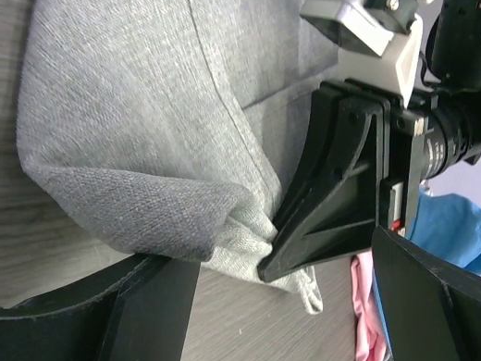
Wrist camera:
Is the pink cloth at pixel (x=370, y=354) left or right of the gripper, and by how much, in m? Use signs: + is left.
-0.106
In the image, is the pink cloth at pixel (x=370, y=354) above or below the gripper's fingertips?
Below.
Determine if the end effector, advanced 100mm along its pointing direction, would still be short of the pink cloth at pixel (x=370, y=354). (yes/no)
No.
